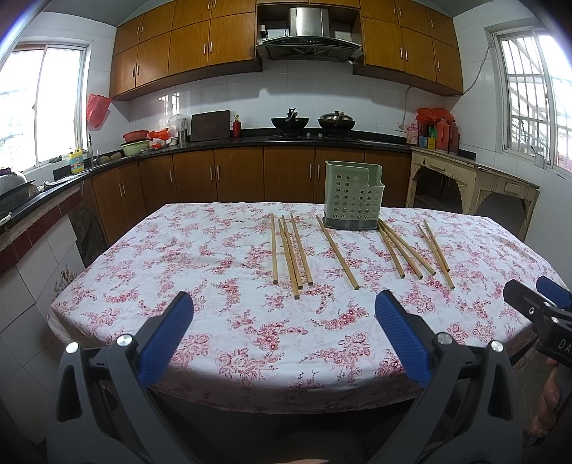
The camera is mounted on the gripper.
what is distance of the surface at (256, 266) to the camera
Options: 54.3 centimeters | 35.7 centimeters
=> 35.7 centimeters
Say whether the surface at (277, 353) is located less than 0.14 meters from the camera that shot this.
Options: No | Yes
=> No
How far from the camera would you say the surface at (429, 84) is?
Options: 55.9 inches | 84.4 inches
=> 55.9 inches
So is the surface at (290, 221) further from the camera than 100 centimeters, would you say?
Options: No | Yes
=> No
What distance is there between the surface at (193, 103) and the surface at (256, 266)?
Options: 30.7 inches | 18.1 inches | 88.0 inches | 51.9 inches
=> 88.0 inches
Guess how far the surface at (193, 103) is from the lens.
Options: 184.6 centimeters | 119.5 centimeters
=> 184.6 centimeters
